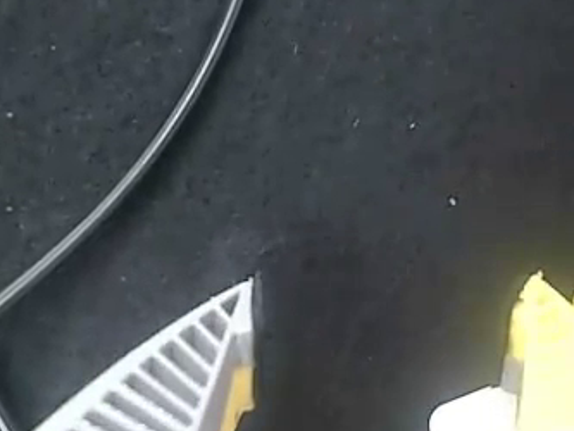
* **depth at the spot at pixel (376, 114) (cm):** 15.4
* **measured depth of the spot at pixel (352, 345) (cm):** 15.0
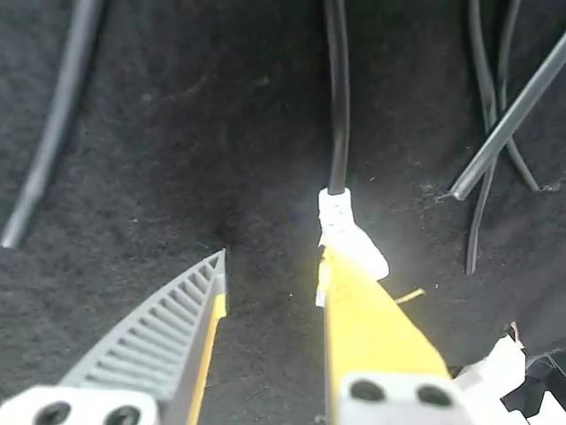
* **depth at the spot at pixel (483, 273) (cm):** 16.8
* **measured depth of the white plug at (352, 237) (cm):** 12.7
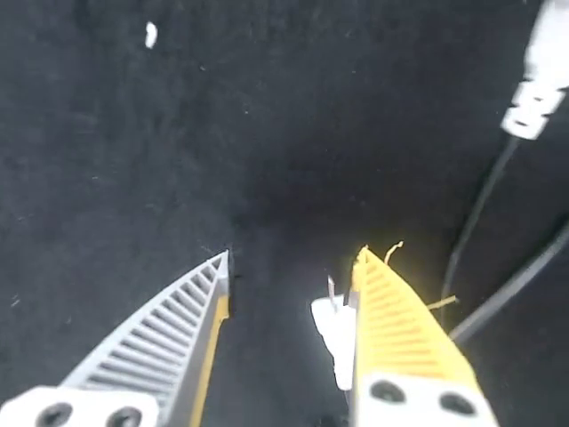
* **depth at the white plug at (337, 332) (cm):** 14.9
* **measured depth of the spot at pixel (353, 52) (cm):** 11.6
